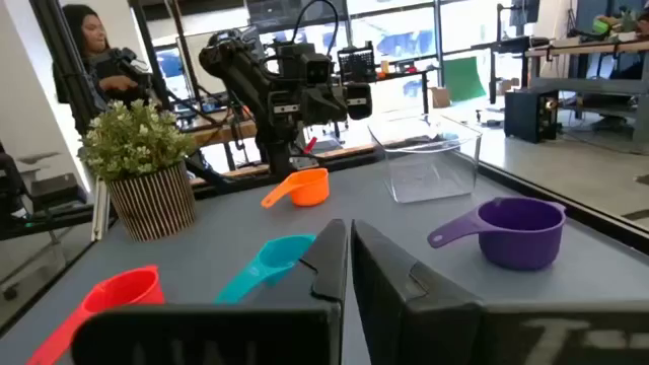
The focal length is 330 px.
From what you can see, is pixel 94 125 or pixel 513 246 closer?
pixel 513 246

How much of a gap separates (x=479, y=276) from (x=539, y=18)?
3813mm

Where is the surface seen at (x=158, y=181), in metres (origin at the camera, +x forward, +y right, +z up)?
(0.566, -0.282, 0.005)

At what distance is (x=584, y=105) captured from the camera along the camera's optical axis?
2.911 meters

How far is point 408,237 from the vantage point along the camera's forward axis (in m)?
0.460

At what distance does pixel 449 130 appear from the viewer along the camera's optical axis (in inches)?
24.67

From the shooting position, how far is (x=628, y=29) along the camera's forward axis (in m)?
2.475

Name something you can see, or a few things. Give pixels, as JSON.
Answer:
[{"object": "person", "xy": [93, 46]}]

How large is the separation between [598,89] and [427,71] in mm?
1965

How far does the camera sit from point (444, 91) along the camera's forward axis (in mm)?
4382

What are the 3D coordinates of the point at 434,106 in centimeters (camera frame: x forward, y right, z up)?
(445.1, 148.4, 104.9)

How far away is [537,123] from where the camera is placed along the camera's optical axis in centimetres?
302.9

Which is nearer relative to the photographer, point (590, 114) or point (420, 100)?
point (590, 114)

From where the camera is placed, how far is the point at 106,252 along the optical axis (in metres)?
0.577

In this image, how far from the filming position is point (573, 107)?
2.961 meters

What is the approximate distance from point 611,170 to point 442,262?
260.1cm

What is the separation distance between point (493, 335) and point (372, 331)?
1.88 inches

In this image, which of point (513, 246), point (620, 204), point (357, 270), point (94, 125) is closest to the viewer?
point (357, 270)
